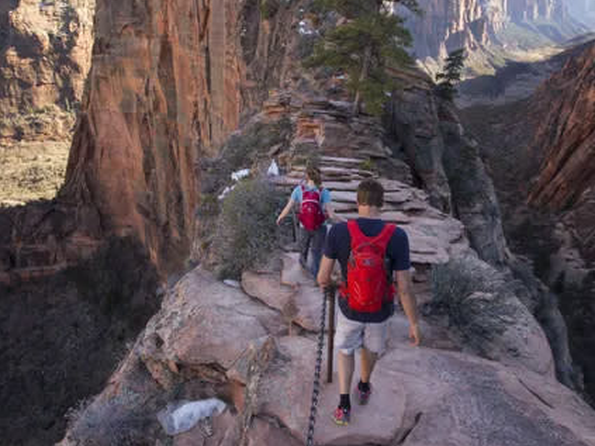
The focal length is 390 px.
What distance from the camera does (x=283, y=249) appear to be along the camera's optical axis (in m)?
5.79

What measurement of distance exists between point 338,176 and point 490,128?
43451 mm

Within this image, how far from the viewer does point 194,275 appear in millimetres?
5712

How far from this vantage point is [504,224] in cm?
2779

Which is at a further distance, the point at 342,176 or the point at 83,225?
the point at 83,225

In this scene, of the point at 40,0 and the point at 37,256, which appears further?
the point at 40,0

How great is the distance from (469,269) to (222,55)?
1763 cm

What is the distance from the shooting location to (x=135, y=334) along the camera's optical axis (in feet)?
89.1

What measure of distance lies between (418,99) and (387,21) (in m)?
4.35

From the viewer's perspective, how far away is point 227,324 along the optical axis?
14.4 ft

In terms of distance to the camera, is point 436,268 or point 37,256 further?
point 37,256

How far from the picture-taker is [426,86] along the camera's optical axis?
15.1 meters

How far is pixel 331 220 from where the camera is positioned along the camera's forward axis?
5.06 m

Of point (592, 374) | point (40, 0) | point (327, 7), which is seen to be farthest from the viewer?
point (40, 0)

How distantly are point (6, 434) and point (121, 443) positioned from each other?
23.3 metres

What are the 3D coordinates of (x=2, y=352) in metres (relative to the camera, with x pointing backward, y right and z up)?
(-27.97, -19.74, -8.64)

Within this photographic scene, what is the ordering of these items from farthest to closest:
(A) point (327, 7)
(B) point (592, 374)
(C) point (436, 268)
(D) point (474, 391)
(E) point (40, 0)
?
(E) point (40, 0)
(B) point (592, 374)
(A) point (327, 7)
(C) point (436, 268)
(D) point (474, 391)

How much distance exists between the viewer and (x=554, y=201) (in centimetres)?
2571

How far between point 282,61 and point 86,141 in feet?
81.2

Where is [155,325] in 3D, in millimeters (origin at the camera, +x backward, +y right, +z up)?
(-4908, -1700, -1233)

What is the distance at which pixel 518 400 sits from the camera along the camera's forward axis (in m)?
3.09

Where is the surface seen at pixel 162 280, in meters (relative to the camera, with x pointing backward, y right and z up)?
(-29.37, -9.71, -4.14)

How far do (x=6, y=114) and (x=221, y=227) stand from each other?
7122 centimetres
